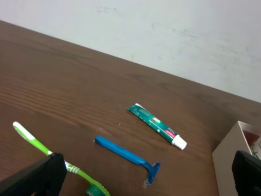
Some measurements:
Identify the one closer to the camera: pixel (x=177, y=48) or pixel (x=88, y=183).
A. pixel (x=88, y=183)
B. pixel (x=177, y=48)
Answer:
A.
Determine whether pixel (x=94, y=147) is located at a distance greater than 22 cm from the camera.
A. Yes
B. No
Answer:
A.
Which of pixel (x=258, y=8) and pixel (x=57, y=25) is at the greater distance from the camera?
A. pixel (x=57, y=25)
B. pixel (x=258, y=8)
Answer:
A.
